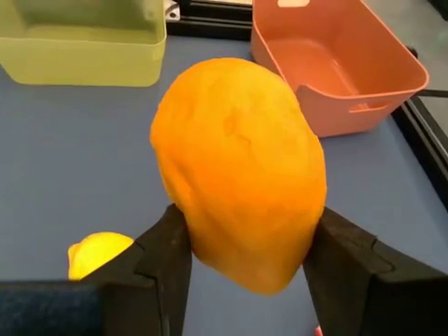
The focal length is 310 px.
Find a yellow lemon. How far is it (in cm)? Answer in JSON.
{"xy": [100, 247], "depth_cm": 20.3}
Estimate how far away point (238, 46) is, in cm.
45.5
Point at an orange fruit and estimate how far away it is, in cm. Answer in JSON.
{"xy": [235, 143], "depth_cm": 7.9}
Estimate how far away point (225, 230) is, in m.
0.083
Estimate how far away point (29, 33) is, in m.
0.385
